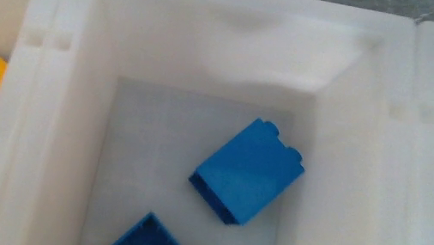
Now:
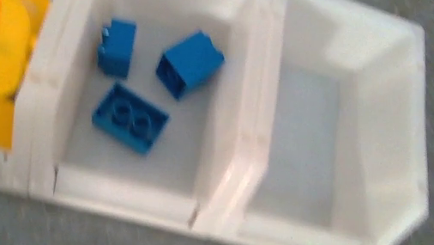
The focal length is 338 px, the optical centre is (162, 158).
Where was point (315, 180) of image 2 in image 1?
out of view
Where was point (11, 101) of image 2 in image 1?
out of view
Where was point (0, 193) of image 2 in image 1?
out of view
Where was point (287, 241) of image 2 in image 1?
out of view
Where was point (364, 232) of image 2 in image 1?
out of view
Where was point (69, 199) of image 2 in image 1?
out of view
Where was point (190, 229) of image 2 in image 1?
out of view
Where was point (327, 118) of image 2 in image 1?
out of view
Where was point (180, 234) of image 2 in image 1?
out of view
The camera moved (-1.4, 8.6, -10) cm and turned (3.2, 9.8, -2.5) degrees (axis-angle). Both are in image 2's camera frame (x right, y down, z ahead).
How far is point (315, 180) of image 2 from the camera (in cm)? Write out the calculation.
Match in image 1: out of view, so can't triangulate
Estimated depth ~ 28.5 cm
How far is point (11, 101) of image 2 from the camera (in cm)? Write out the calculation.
Match in image 1: out of view, so can't triangulate
Estimated depth ~ 22.3 cm
